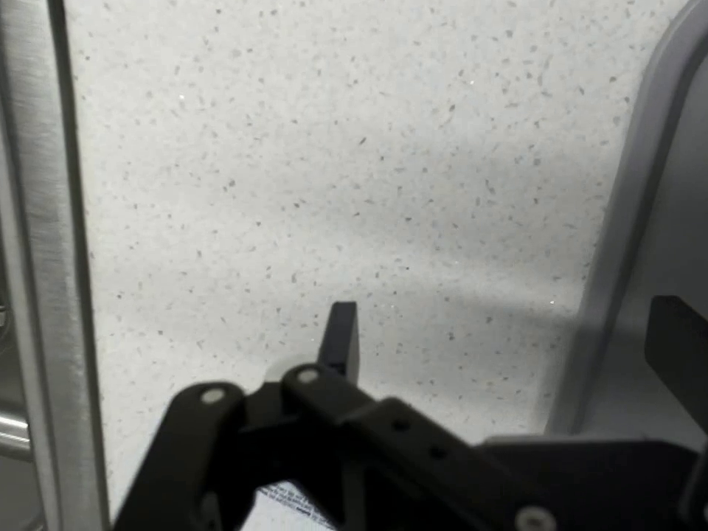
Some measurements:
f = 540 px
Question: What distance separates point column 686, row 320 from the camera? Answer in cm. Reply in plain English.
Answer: About 13.2 cm.

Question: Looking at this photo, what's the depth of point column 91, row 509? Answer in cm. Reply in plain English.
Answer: Estimated at 36.0 cm.

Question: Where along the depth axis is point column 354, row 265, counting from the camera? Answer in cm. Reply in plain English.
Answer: The depth is 25.3 cm.

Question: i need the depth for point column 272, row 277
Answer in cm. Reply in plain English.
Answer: Looks like 26.5 cm.

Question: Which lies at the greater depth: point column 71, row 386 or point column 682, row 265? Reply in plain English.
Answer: I think point column 71, row 386.

